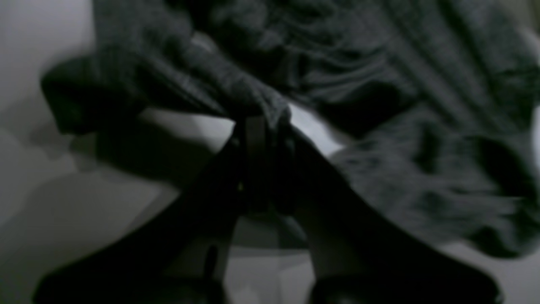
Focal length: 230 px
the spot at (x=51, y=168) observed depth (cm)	12.4
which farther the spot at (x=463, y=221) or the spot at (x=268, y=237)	spot at (x=463, y=221)
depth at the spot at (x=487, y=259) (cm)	17.8
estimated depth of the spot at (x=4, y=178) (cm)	11.7
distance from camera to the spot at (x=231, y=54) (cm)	14.8
